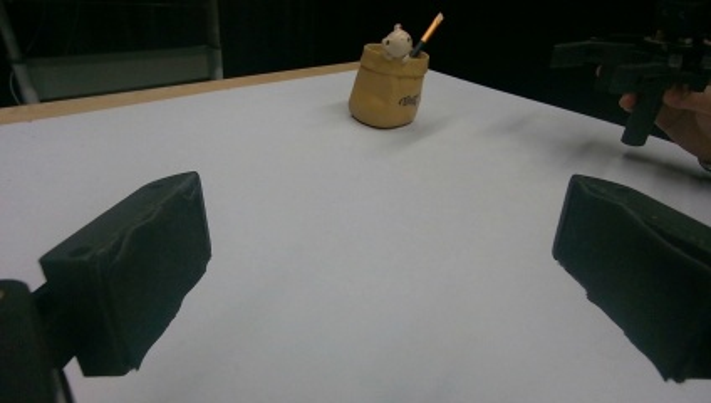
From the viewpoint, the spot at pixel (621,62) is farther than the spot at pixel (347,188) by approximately 10 cm.
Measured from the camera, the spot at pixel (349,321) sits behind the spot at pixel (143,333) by 12 cm.
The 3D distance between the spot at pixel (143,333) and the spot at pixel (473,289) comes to 19 cm.
